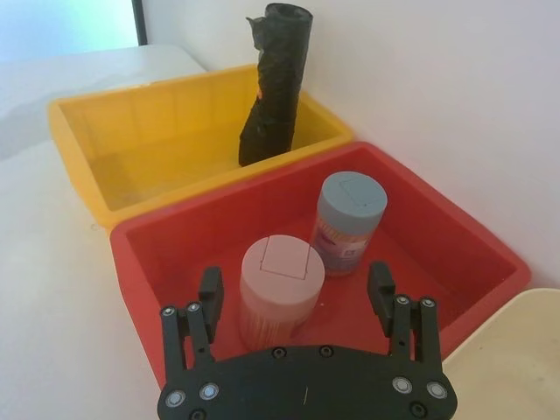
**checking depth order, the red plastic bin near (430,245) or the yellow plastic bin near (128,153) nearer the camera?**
In the comparison between the red plastic bin near (430,245) and the yellow plastic bin near (128,153), the closer to the camera is the red plastic bin.

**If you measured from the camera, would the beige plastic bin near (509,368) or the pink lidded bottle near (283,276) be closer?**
Measured from the camera, the closer of the beige plastic bin near (509,368) and the pink lidded bottle near (283,276) is the pink lidded bottle.

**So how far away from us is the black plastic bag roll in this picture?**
From the viewpoint of this photo, the black plastic bag roll is 274 mm away.

